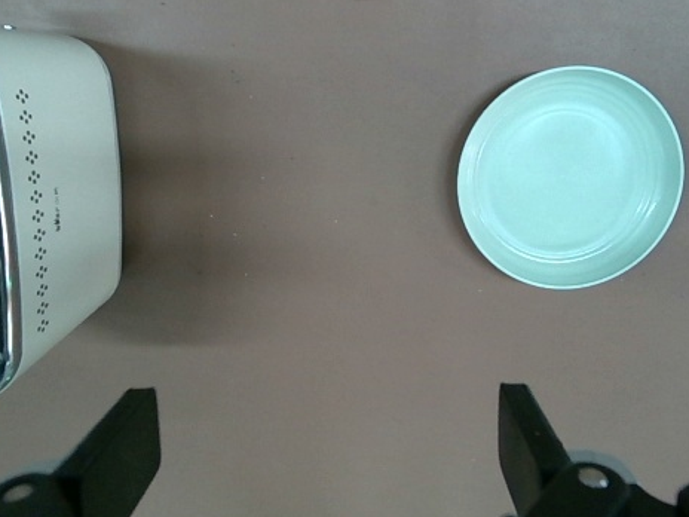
> With the gripper camera fixed, should the pale green plate @ (569, 181) be shifted right or left to centre it horizontally?
a: right b: left
b: left
> Assess: is the pale green plate @ (569, 181) too wide for a finger spread of 3 inches?
a: No b: Yes
b: Yes
